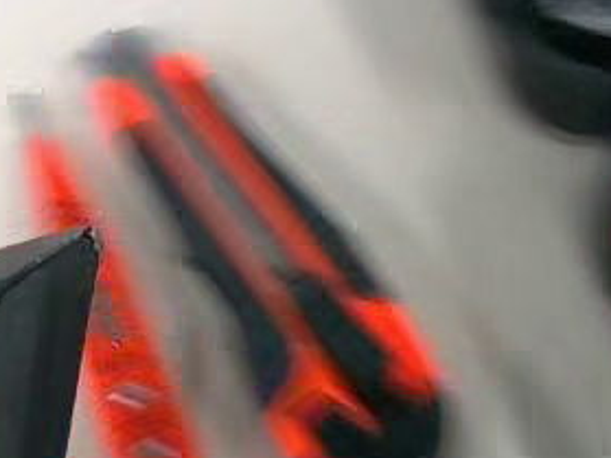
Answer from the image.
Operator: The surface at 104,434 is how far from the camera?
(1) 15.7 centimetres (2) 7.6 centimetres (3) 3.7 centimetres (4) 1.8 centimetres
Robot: (1)
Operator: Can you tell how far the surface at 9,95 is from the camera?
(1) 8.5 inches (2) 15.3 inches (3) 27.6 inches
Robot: (1)
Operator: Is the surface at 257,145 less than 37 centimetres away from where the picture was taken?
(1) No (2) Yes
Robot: (2)
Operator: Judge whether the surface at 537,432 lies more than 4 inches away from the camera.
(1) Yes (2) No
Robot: (1)
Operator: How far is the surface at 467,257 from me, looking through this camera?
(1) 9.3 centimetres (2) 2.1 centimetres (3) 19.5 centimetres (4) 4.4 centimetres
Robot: (3)
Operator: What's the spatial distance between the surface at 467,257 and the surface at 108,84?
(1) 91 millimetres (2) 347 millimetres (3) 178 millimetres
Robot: (1)
